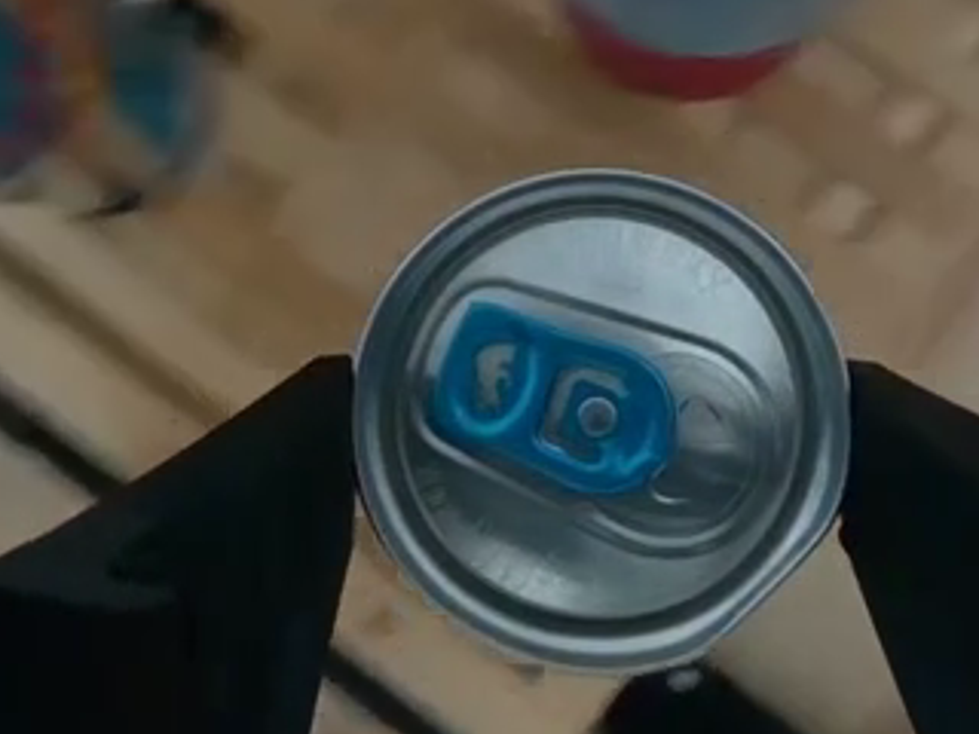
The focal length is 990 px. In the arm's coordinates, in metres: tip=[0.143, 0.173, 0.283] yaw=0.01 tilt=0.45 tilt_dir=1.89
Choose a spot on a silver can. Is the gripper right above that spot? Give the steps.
Silver can: at (604, 371)
Going straight down, the gripper lands at: (618, 417)
Offset right in the image ≈ -0.001 m
Offset up in the image ≈ 0.005 m
Image right, in the arm's axes = (cos(yaw), sin(yaw)) = (cos(0.01), sin(0.01)) = (1.000, 0.010)
Image up, in the arm's axes = (-sin(yaw), cos(yaw)) = (-0.010, 1.000)
Move = offset right × image right + offset up × image up = -0.001 × (1.000, 0.010) + 0.005 × (-0.010, 1.000) = (-0.001, 0.005) m
New position = tip + move = (0.143, 0.173) + (-0.001, 0.005) = (0.142, 0.178) m
Length of the move = √((-0.001)² + 0.005²) = 0.005 m
Lined up (within 0.02 m)? 0.005 < 0.02, so yes
